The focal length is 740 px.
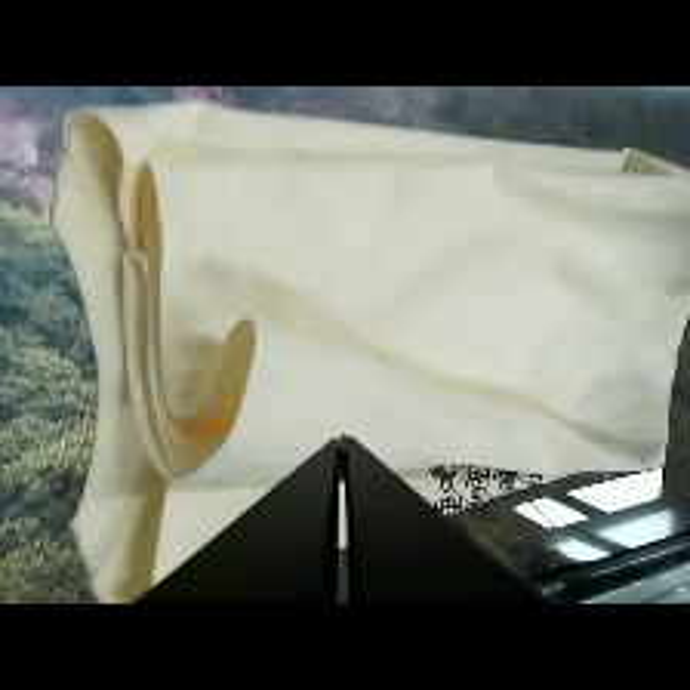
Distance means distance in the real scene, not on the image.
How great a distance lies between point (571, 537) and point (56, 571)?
0.33 meters

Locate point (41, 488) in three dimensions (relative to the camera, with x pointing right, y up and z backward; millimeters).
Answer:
(-119, -56, -314)

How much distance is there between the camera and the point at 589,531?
50.2cm

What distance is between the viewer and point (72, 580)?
1.076 feet

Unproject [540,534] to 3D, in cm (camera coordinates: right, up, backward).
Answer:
(14.1, -11.5, -47.8)

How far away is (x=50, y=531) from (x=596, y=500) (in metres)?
0.35

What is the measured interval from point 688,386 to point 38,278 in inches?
17.43

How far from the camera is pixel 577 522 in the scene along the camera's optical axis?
19.45 inches

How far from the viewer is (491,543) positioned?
1.499ft

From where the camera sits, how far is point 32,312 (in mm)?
303

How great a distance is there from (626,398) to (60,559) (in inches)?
13.58

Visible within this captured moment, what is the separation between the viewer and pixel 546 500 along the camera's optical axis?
47.4 cm

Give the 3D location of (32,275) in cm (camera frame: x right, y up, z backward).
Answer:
(-11.8, 3.3, -30.1)

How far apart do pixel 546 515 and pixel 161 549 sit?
25.7 cm

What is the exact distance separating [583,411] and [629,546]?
0.14 meters

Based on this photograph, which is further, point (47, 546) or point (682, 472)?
point (682, 472)

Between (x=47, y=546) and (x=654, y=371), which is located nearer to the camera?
(x=47, y=546)

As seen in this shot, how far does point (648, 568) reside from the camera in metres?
0.54

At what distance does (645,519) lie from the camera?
0.53m

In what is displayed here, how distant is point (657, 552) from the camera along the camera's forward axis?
54.1 centimetres

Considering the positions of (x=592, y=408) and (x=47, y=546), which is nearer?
(x=47, y=546)
